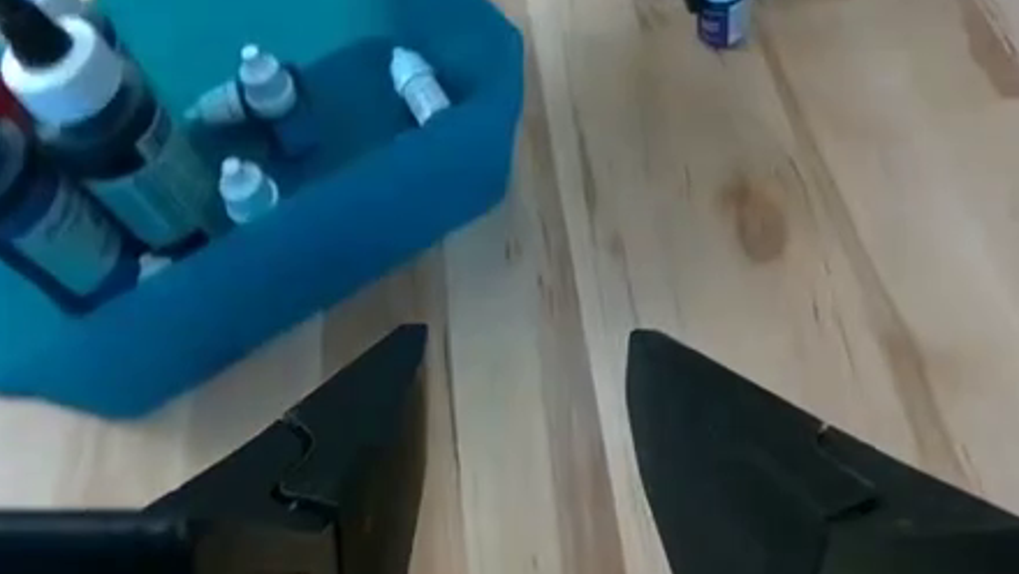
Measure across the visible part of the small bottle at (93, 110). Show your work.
Actual span ~ 3.3 cm
Edges: (47, 149), (137, 74)
Apparent span = sqrt((137 - 47)**2 + (149 - 74)**2) = 117 px
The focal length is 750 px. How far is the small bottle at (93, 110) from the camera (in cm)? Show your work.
Depth = focal length * actual span / apparent span = 750 * 3.3 / 117 = 21.2 cm
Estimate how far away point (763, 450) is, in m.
0.070
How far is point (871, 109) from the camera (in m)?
0.275
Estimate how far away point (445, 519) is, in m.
0.218
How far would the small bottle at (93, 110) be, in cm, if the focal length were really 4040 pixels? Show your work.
Depth = focal length * actual span / apparent span = 4040 * 3.3 / 117 = 113.9 cm
